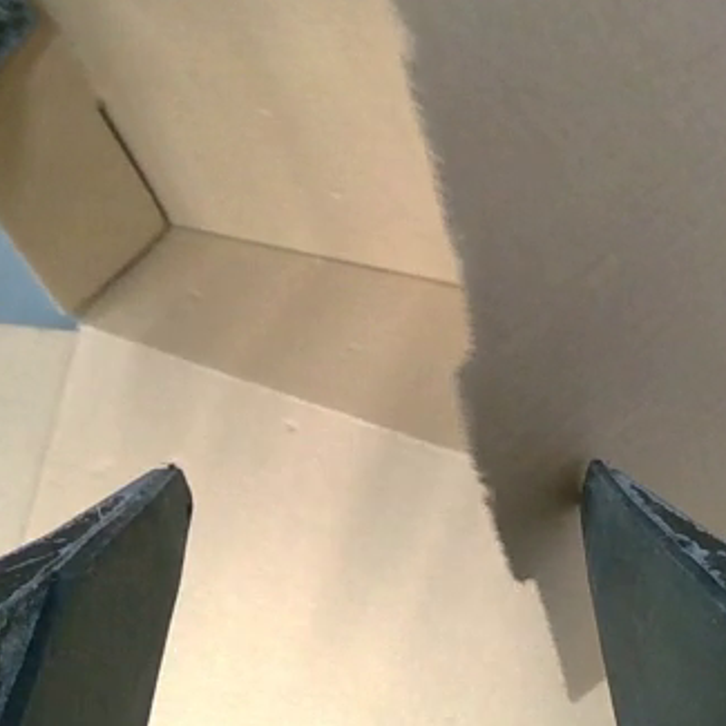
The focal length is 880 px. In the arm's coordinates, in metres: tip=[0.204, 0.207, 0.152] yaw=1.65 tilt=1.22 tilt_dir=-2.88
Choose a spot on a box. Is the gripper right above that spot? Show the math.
Box: pixel (385, 722)
Going straight down, the gripper lands at: (583, 554)
Error right in the image ≈ -0.062 m
Error up in the image ≈ -0.049 m
Image right, in the arm's axes = (cos(yaw), sin(yaw)) = (cos(1.65), sin(1.65)) = (-0.079, 0.997)
Image up, in the arm's axes = (-sin(yaw), cos(yaw)) = (-0.997, -0.079)
Move = error right × image right + error up × image up = -0.062 × (-0.079, 0.997) + (-0.049) × (-0.997, -0.079) = (0.054, -0.058) m
Goal = tip + move = (0.204, 0.207) + (0.054, -0.058) = (0.258, 0.149) m
Distance to move = √(0.054² + (-0.058)²) = 0.079 m
Lined up (within 0.02 m)? 0.079 ≥ 0.02, so no
